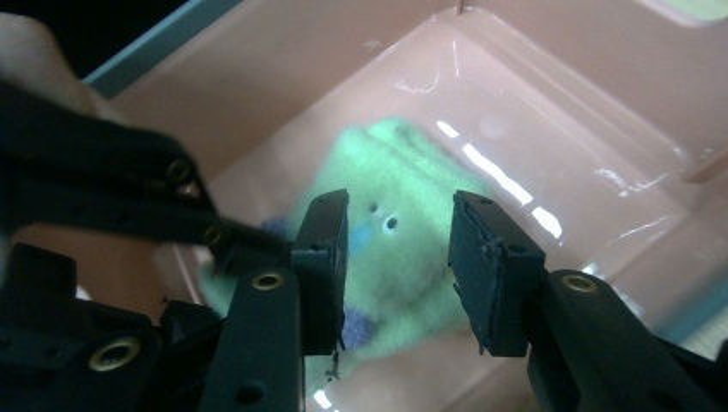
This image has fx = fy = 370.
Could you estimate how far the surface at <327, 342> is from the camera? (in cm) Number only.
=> 7.6
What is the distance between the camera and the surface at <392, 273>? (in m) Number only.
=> 0.137
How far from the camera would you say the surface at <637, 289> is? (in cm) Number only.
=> 15.6
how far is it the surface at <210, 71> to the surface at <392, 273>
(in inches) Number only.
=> 5.1
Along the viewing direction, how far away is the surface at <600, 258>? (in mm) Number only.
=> 162
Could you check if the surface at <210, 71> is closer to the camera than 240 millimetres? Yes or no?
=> yes
